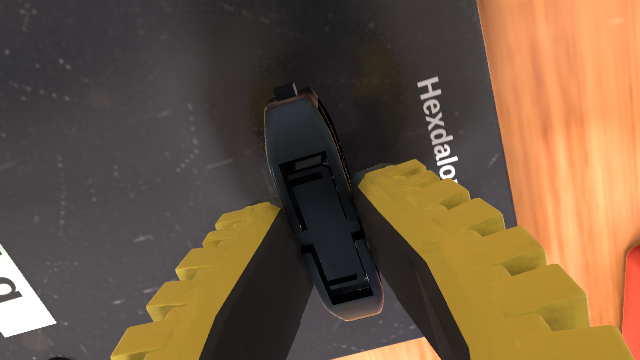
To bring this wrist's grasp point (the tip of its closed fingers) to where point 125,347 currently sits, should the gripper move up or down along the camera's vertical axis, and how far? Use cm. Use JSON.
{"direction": "down", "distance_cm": 1.7}

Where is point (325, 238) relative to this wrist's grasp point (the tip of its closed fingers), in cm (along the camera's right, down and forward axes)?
(-0.2, 0.1, -0.5)

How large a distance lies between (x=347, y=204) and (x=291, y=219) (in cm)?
1.5

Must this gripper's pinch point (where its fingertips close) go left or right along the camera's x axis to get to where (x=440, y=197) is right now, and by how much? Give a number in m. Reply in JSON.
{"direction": "right", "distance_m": 0.023}

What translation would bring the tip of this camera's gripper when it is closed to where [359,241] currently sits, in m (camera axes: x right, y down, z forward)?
(0.007, 0.001, -0.008)

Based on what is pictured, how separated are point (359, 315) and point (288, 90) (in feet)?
0.232

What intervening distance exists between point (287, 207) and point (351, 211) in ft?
0.054

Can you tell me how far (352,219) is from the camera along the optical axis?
12.9cm

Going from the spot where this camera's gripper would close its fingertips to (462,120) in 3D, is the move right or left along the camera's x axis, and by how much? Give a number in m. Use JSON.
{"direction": "right", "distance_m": 0.044}

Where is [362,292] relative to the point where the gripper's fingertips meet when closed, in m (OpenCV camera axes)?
(0.009, 0.018, 0.004)

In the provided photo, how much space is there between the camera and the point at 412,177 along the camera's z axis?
12.1cm

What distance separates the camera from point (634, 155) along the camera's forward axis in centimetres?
18.8

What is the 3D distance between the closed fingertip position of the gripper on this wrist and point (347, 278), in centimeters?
1.4

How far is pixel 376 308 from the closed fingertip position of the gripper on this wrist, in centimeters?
2.8

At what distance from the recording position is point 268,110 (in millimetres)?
125

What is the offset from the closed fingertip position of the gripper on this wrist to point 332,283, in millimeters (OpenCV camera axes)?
(0, 15, 3)

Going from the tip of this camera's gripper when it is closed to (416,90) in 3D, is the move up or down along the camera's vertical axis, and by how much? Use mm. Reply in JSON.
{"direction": "up", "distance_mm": 44}

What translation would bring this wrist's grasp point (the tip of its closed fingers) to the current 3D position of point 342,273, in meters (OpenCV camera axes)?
(0.003, 0.011, 0.000)

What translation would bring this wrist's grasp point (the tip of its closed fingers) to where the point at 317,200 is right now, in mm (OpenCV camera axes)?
(-4, -10, -10)

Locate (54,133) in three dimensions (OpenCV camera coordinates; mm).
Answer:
(-89, -16, 165)
